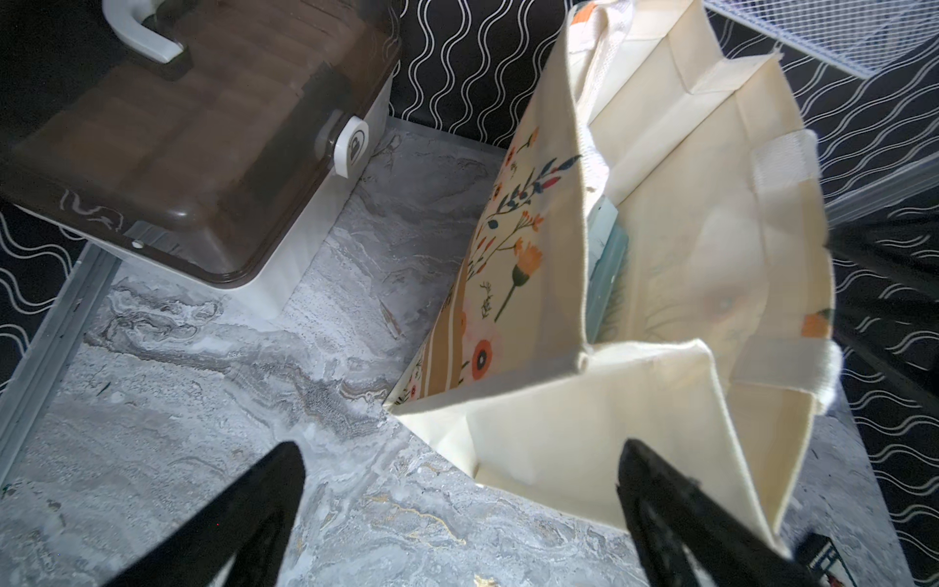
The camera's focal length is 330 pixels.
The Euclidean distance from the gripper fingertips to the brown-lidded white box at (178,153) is 24 centimetres.
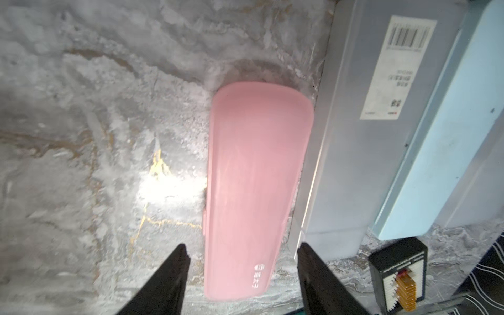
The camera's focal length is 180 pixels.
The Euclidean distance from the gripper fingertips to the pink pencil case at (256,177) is 5 centimetres.
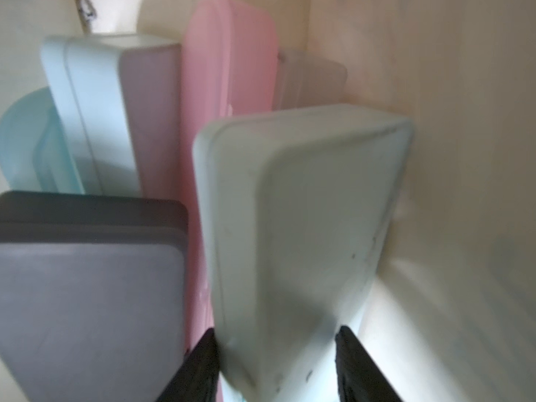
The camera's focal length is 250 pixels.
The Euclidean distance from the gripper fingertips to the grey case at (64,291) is 8 centimetres.
